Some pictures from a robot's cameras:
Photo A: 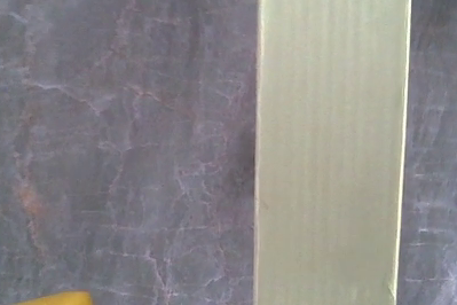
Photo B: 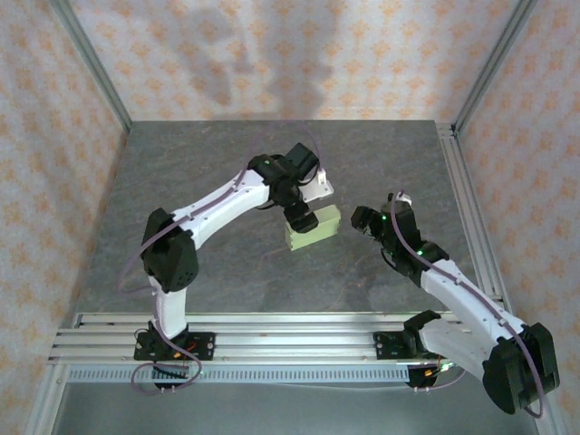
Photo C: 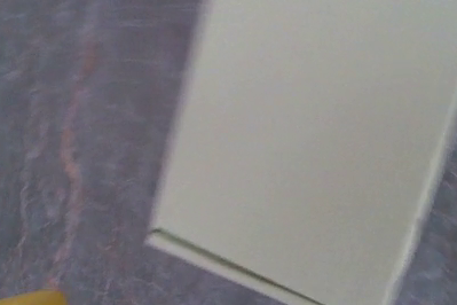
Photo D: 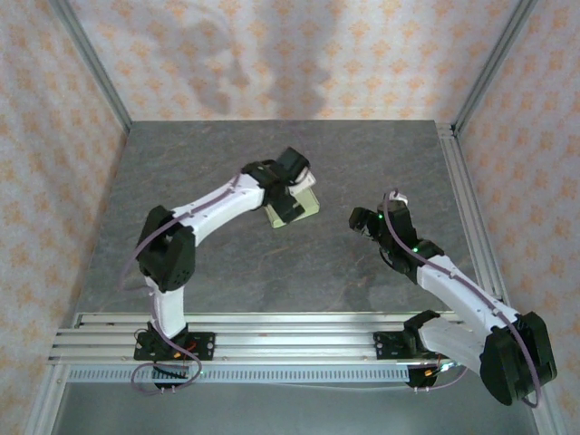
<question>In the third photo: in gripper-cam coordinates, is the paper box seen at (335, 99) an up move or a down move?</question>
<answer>Up.</answer>
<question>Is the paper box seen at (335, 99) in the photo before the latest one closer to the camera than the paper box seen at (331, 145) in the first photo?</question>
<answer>No.</answer>
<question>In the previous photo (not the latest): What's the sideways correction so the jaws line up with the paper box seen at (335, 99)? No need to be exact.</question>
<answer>2 centimetres right.</answer>
